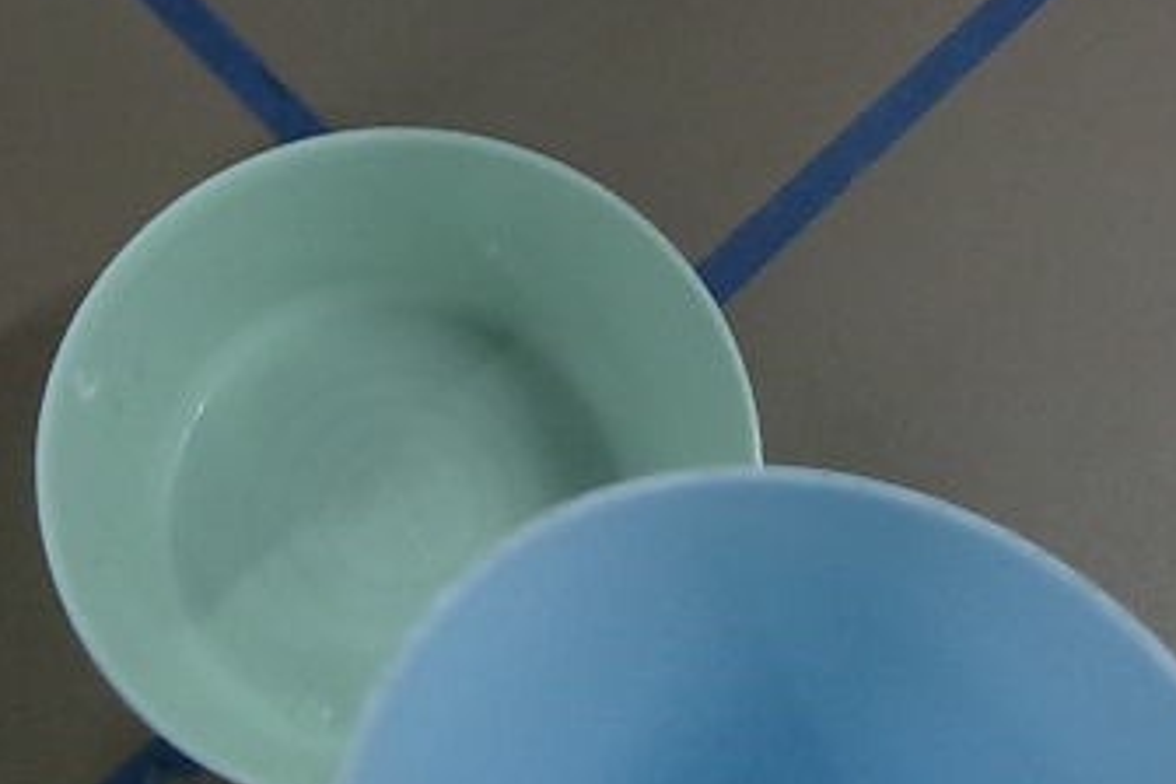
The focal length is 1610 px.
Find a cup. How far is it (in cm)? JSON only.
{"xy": [383, 341], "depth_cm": 31.0}
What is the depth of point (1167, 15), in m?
0.376
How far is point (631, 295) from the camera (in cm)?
29.8
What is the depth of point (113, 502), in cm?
27.5
